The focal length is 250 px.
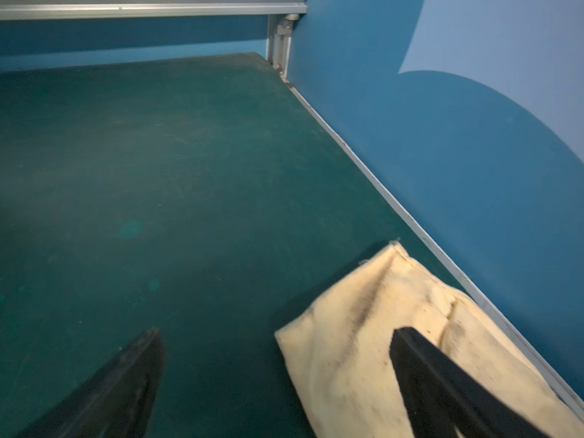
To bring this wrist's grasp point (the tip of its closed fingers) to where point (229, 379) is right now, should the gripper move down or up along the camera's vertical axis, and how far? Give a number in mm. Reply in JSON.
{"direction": "down", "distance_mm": 45}

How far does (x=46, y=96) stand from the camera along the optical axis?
0.28 meters

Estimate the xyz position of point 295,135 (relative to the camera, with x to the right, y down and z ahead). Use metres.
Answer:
(0.004, -0.099, 0.310)

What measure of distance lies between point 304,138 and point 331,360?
232 mm

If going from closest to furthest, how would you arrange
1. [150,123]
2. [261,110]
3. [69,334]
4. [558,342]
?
[69,334] < [558,342] < [150,123] < [261,110]

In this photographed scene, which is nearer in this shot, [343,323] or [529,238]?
[343,323]

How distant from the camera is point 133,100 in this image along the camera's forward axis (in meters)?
0.30

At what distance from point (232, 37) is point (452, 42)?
344 mm

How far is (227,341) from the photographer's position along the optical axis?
16.3cm

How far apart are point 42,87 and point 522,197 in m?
0.55

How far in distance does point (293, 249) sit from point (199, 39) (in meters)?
0.39

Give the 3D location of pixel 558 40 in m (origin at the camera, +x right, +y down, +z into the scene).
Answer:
(0.191, -0.120, 0.187)

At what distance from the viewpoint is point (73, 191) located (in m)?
0.21

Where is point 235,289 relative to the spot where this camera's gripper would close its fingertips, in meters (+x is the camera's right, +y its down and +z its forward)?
(-0.036, 0.002, 0.088)

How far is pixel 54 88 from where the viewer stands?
29.2 centimetres

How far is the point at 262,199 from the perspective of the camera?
240 mm

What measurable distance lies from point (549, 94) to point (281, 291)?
0.24 metres

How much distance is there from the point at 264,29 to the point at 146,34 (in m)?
0.20

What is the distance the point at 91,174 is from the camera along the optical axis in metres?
0.22

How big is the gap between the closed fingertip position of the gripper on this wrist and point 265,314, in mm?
84

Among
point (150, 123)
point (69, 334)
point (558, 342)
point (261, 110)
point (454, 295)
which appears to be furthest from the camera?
point (261, 110)

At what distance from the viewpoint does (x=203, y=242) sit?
20.2 cm

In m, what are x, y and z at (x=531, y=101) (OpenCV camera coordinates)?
(0.189, -0.087, 0.207)

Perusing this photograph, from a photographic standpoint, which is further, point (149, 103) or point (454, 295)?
point (149, 103)

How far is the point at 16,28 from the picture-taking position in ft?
0.92

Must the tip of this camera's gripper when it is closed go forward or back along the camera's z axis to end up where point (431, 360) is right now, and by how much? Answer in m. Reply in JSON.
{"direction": "back", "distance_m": 0.024}
